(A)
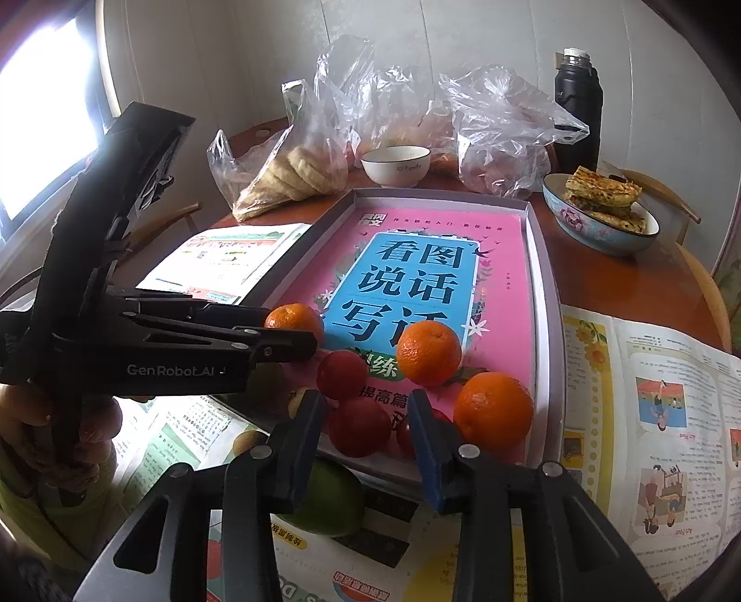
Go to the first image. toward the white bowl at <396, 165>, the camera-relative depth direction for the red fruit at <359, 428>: farther
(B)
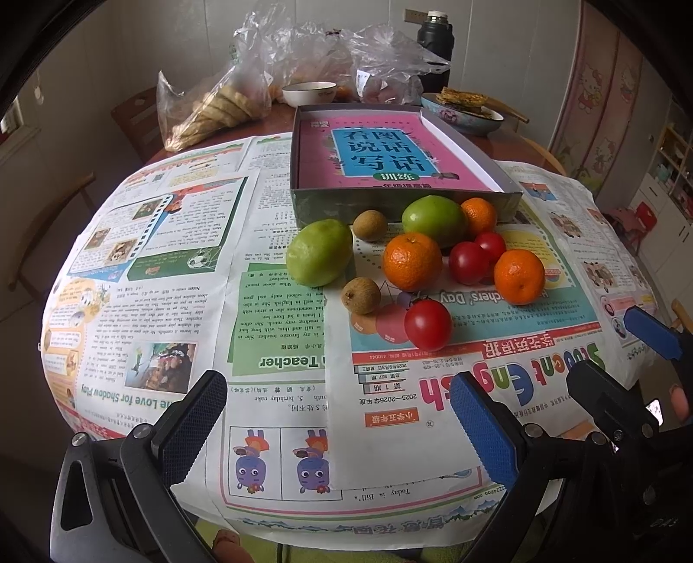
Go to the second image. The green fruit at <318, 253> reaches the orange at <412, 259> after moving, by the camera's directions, 58 millimeters right, 4 millimeters down and 2 millimeters back.
